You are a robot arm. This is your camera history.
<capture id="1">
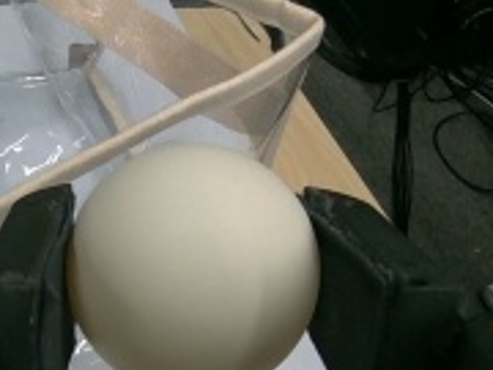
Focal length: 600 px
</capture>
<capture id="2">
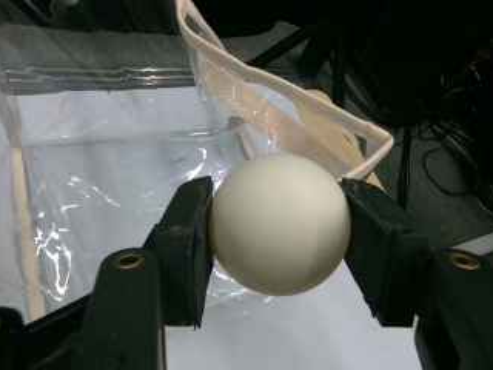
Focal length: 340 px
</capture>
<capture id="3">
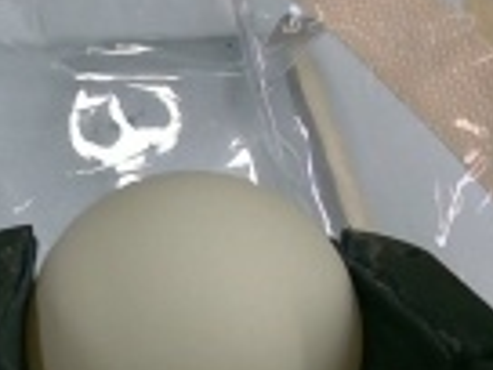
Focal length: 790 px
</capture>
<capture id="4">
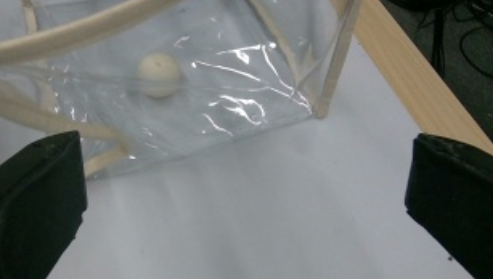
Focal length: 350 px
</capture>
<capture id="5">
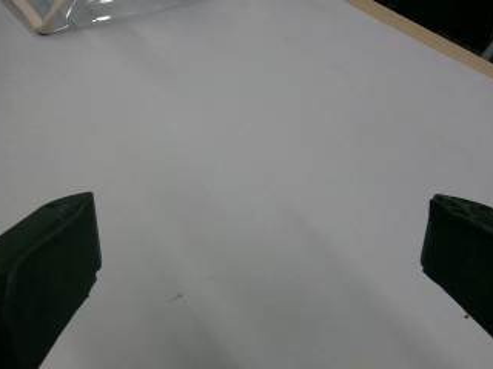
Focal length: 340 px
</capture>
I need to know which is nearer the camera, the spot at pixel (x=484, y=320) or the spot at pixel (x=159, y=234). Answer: the spot at pixel (x=484, y=320)
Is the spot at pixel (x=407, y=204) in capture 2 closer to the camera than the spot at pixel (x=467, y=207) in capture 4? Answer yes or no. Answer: no
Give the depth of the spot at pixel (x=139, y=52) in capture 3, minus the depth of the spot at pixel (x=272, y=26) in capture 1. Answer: 0.11m
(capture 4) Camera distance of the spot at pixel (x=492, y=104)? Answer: 1.30m
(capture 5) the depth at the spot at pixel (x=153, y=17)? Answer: 0.32m
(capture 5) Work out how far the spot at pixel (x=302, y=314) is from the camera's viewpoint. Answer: 0.17m
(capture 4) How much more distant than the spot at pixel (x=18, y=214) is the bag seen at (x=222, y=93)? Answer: 0.28m
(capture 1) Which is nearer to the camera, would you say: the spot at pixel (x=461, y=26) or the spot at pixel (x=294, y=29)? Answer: the spot at pixel (x=294, y=29)
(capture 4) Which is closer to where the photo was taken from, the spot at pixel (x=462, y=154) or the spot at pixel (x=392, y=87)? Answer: the spot at pixel (x=462, y=154)
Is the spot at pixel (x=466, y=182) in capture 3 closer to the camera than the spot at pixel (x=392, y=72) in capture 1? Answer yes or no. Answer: yes
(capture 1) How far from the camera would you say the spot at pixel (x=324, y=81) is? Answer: 1.57m
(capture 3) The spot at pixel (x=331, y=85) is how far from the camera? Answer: 0.36m
